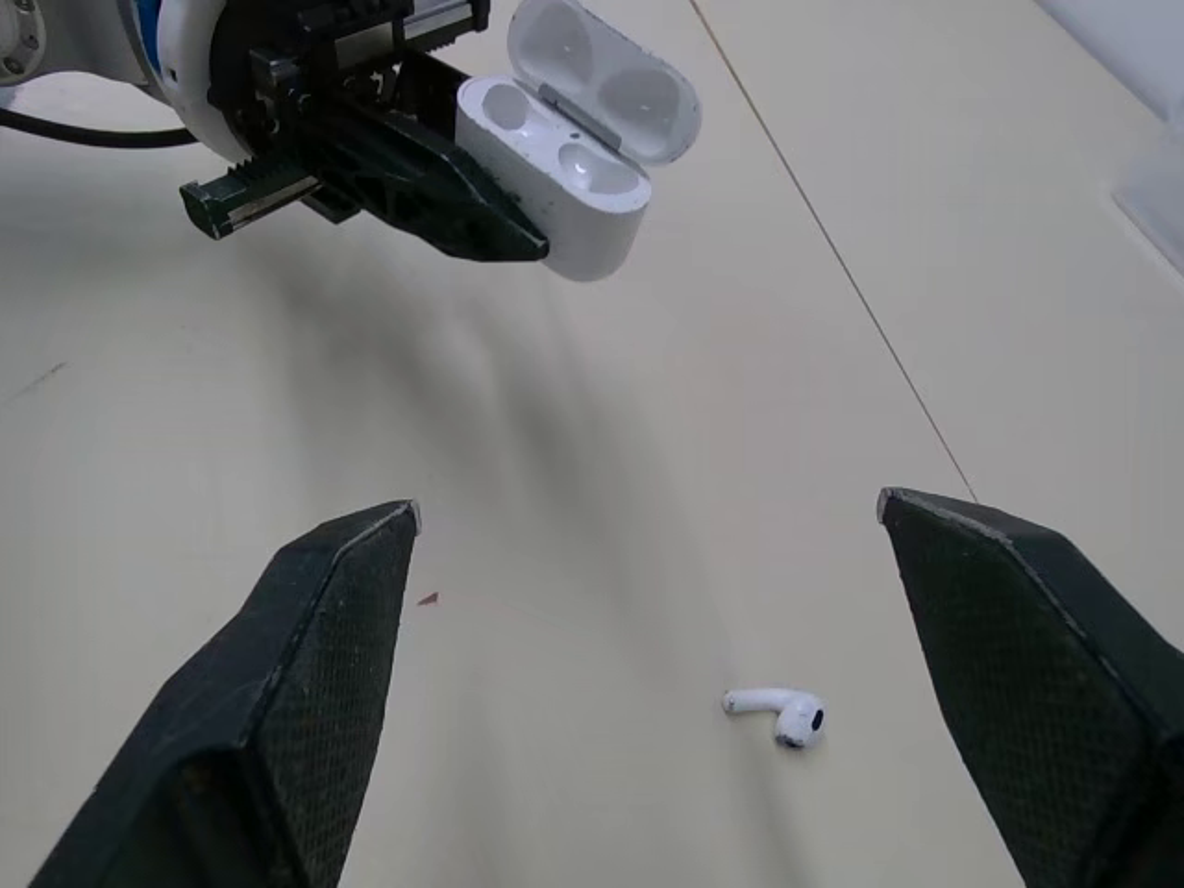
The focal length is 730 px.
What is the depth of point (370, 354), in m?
0.27
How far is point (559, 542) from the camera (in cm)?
24.6
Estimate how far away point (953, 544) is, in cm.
8.4
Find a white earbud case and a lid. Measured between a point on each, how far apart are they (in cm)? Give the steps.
White earbud case: pixel (594, 110), depth ~ 16.7 cm
Lid: pixel (585, 69), depth ~ 16.6 cm
Offset across the image ~ 0.9 cm
Depth offset = 16.7 - 16.6 = 0.1 cm
Total distance = sqrt(offset across the image**2 + depth offset**2) = sqrt(0.9**2 + 0.1**2) = 0.9 cm
